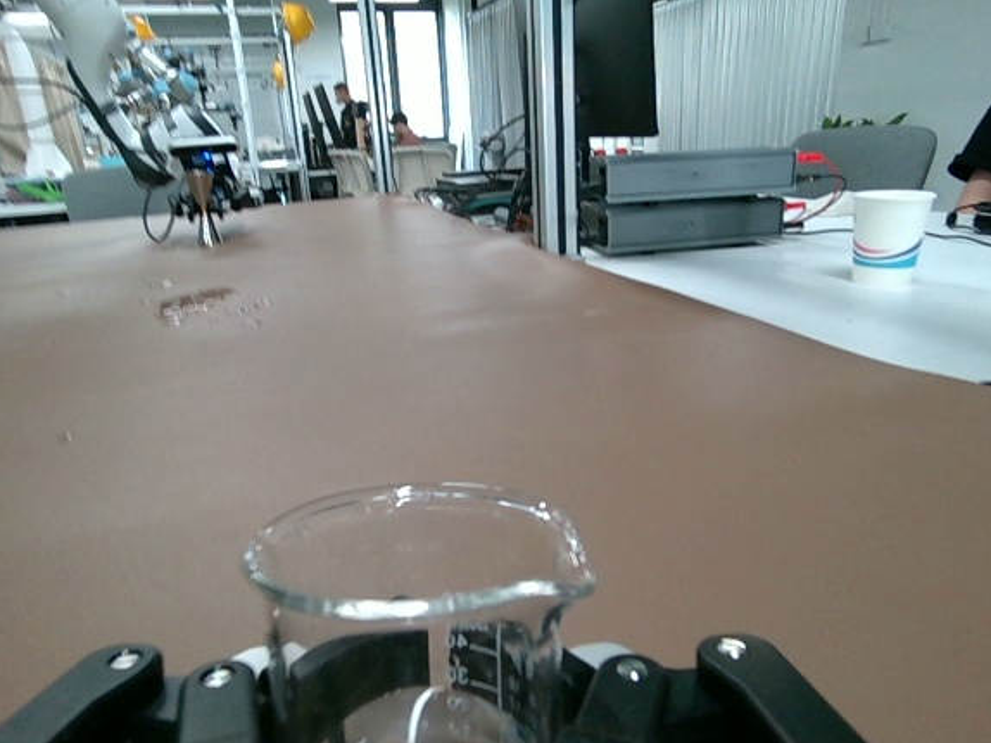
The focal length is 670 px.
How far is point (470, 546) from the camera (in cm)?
13.8
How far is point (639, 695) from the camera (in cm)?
10.5
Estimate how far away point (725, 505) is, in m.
0.27
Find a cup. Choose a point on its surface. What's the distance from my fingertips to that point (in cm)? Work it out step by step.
Where the fingertips would meet: at (443, 603), depth: about 16.4 cm
Cup: at (891, 218), depth: about 61.1 cm
Forward = object depth - fingertip depth = 61.1 - 16.4 = 44.7 cm
Right of the fingertips: about 38.4 cm
Down from the fingertips: about -19.1 cm
Distance = sqrt(forward^2 + right^2 + down^2) = sqrt(44.7^2 + 38.4^2 + (-19.1)^2) = 61.9 cm
